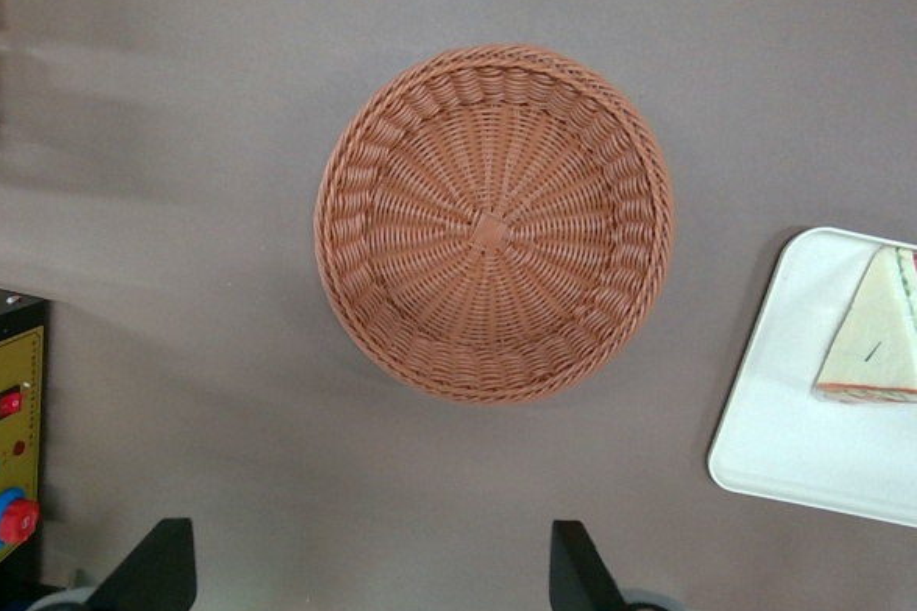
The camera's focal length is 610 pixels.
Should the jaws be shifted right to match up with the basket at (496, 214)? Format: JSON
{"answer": true}
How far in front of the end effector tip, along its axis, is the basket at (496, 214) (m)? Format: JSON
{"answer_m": 0.386}
